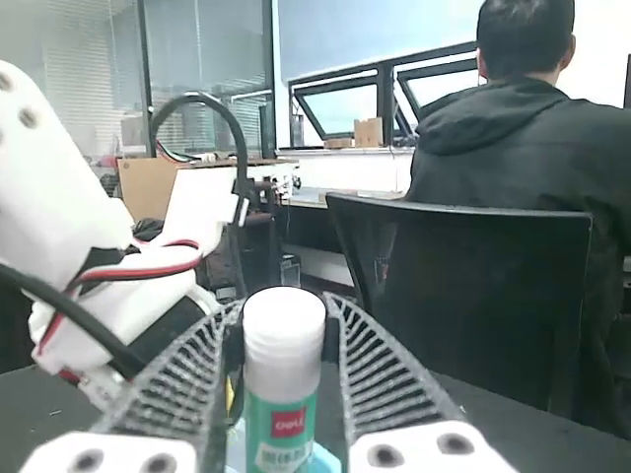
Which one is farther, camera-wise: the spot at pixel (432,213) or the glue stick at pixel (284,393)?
The spot at pixel (432,213)
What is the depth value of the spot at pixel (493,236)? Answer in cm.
Approximately 60.5 cm
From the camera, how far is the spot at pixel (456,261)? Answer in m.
Approximately 0.647 m
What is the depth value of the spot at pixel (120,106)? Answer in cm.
Approximately 321.1 cm
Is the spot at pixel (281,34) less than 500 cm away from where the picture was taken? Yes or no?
Yes
